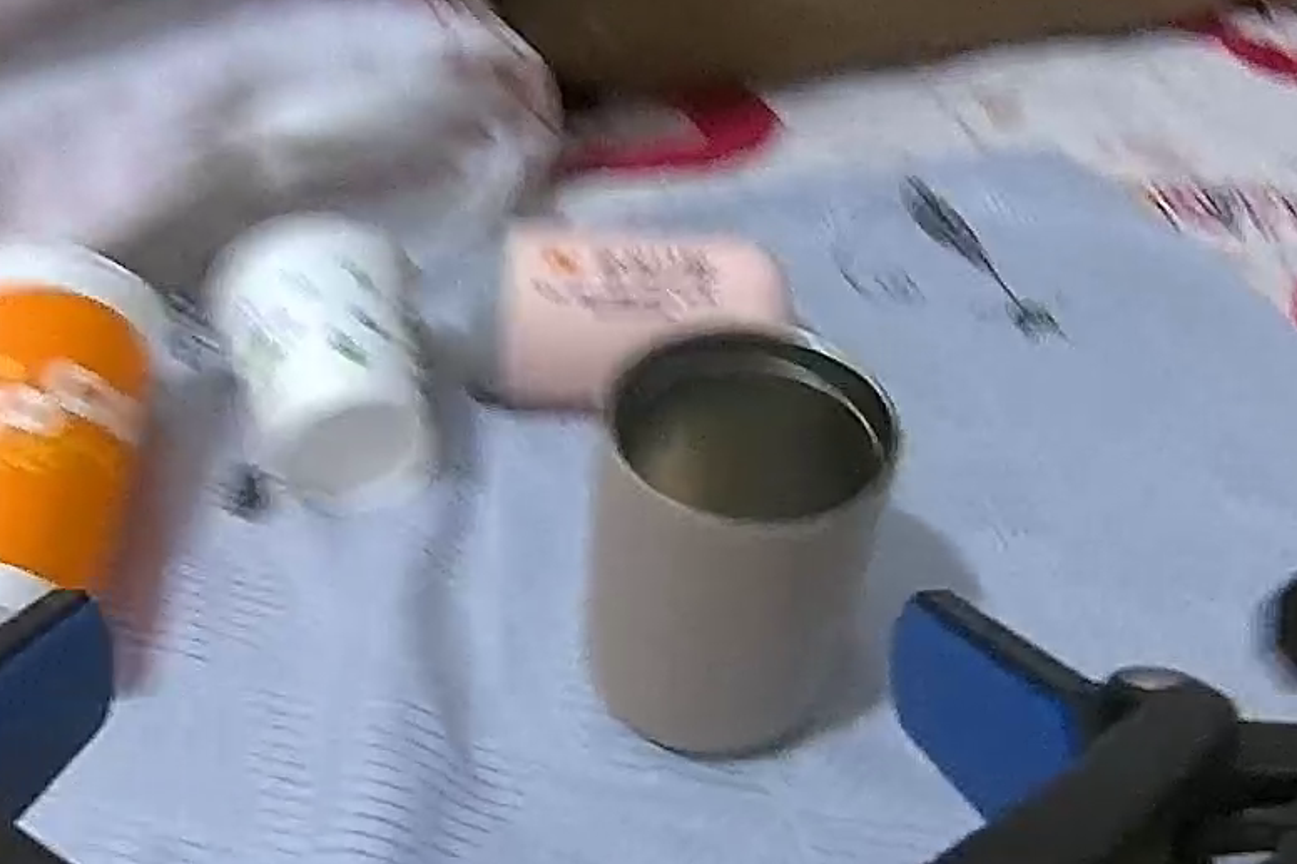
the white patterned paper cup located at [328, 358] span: 10 cm
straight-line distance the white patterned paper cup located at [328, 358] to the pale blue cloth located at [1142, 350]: 35 cm
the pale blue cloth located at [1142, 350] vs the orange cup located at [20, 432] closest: The orange cup
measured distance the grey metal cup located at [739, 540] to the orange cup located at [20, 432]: 21 cm
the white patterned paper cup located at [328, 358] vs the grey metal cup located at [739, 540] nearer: The grey metal cup
